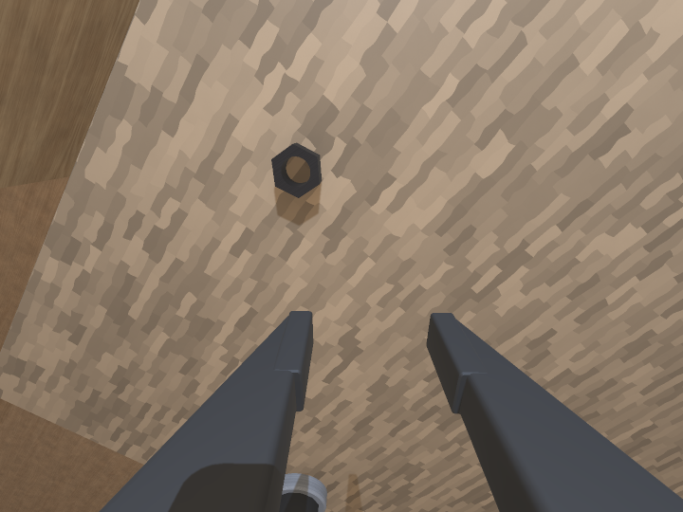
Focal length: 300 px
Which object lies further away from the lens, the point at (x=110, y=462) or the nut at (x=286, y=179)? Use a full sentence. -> In this photo, of the point at (x=110, y=462) and the nut at (x=286, y=179), the more distant one is the point at (x=110, y=462).
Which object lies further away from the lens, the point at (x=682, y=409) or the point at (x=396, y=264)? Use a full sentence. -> In this photo, of the point at (x=682, y=409) and the point at (x=396, y=264), the more distant one is the point at (x=682, y=409).
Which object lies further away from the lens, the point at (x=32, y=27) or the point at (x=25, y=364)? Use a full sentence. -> In this photo, of the point at (x=32, y=27) and the point at (x=25, y=364), the more distant one is the point at (x=32, y=27).
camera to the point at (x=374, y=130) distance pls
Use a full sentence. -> Relative to the camera, the point at (x=374, y=130) sits at a depth of 0.253 m.
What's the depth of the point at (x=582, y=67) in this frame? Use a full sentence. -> The picture puts the point at (x=582, y=67) at a depth of 0.230 m.
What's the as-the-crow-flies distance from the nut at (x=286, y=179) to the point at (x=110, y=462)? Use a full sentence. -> Taking depth into account, the nut at (x=286, y=179) and the point at (x=110, y=462) are 2.705 m apart.
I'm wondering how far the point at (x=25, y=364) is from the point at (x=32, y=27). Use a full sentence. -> From the point at (x=32, y=27) to the point at (x=25, y=364) it is 0.555 m.
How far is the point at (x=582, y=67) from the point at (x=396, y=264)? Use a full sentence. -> The distance from the point at (x=582, y=67) to the point at (x=396, y=264) is 0.214 m.
